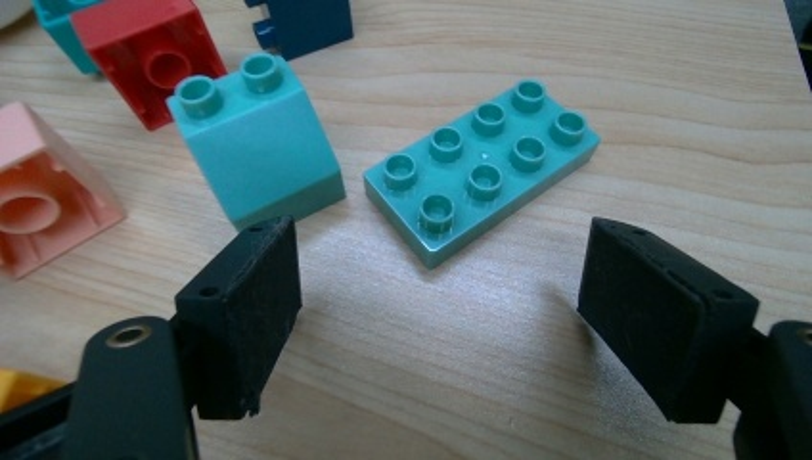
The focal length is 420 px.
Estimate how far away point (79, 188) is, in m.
0.11
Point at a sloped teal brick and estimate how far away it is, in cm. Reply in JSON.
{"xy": [255, 144], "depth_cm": 10.2}
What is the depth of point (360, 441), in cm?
9.1
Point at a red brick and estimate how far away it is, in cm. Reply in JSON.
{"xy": [144, 52], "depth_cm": 12.1}
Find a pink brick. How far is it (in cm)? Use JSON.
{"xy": [39, 192], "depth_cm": 10.0}
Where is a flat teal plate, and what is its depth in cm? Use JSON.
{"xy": [483, 167], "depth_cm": 11.0}
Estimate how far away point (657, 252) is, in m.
0.07
